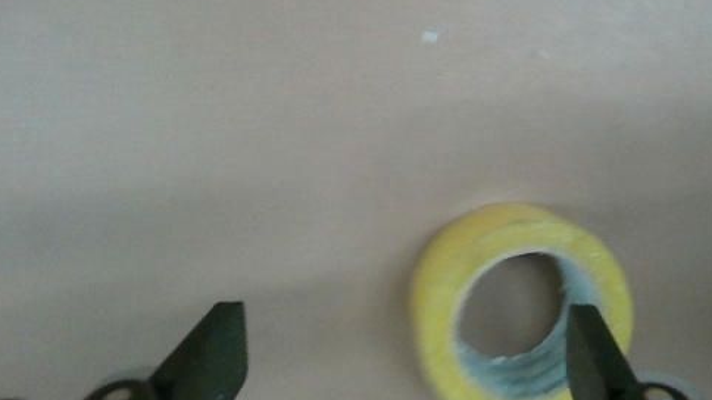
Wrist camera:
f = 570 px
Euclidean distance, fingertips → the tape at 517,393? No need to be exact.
17 cm
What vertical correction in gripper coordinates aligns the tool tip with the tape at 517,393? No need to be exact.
down: 9 cm
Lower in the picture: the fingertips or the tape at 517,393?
the tape at 517,393
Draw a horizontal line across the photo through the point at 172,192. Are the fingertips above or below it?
below
